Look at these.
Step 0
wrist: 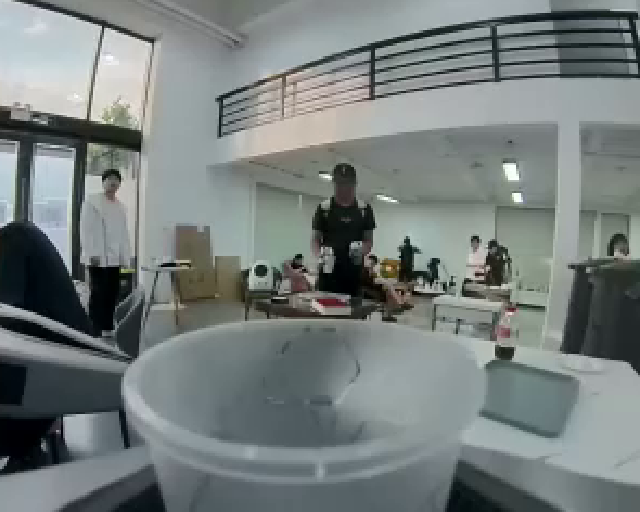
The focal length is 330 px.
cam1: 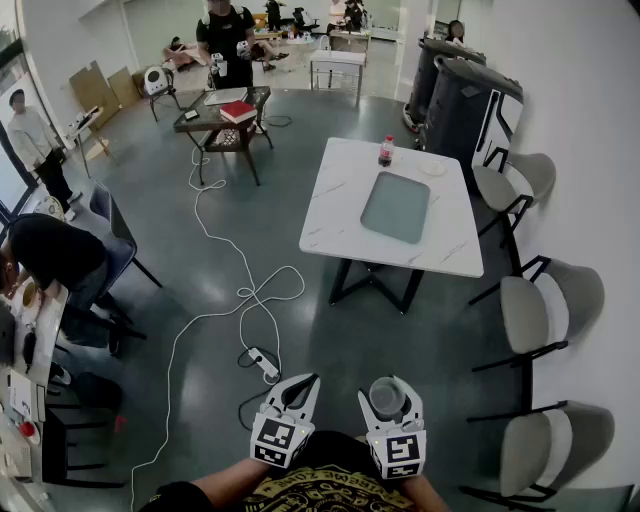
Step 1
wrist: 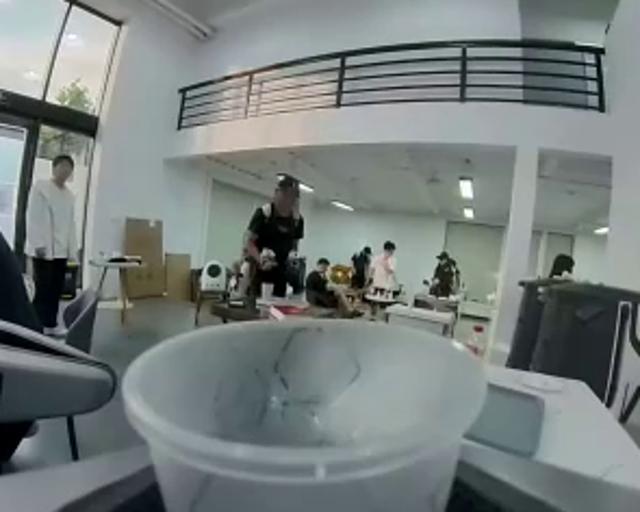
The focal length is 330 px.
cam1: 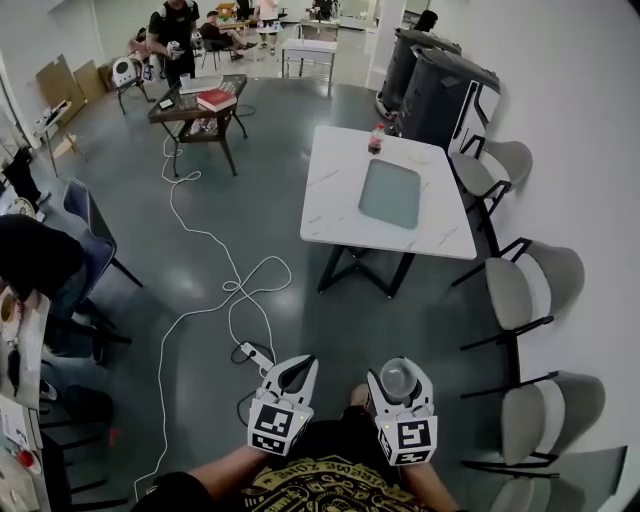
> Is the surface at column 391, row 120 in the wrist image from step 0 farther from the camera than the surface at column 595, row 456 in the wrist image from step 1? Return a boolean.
true
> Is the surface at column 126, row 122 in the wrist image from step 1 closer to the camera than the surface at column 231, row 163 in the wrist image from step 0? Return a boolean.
true
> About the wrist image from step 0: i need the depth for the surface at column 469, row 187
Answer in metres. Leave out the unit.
5.73
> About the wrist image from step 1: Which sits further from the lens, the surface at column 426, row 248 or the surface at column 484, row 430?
surface at column 426, row 248
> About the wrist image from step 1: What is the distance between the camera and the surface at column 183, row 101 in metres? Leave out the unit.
5.37
